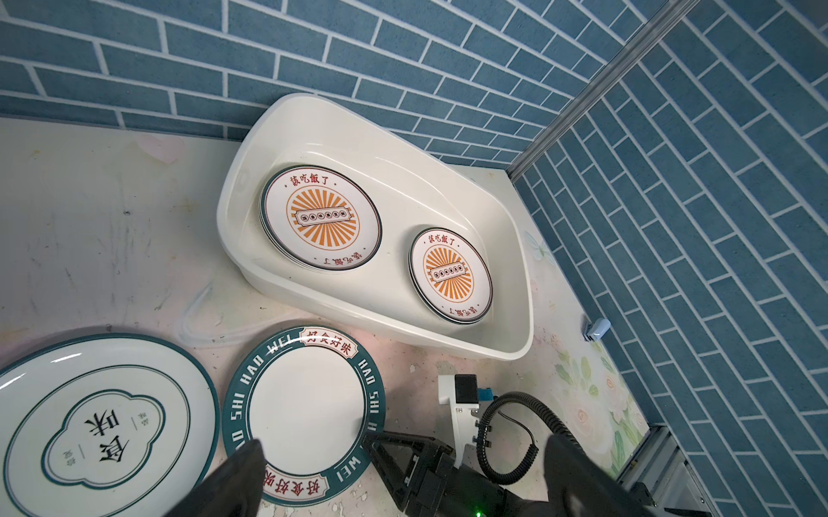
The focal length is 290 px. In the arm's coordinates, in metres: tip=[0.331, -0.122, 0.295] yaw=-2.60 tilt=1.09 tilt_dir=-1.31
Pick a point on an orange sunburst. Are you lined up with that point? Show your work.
Orange sunburst: pixel (329, 235)
Going straight down, the gripper lands at: (274, 469)
Error right in the picture ~ 0.014 m
Error up in the picture ~ 0.281 m
Picture right, in the arm's axes = (cos(yaw), sin(yaw)) = (cos(-2.60), sin(-2.60)) = (-0.857, -0.516)
Picture up, in the arm's axes = (-sin(yaw), cos(yaw)) = (0.516, -0.857)
Move = error right * picture right + error up * picture up = 0.014 * (-0.857, -0.516) + 0.281 * (0.516, -0.857) = (0.133, -0.248) m
Target = tip + move = (0.331, -0.122) + (0.133, -0.248) = (0.464, -0.370) m
Length of the move = sqrt(0.133**2 + (-0.248)**2) = 0.281 m
Lined up (within 0.02 m)? 0.281 >= 0.02, so no
